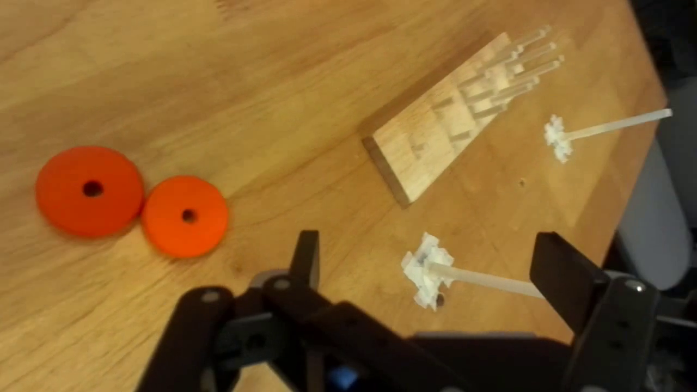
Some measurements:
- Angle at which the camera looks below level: 52°
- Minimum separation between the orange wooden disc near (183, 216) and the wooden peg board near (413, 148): 104 mm
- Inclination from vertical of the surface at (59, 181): 89°
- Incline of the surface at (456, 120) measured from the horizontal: 1°
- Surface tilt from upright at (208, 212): 88°
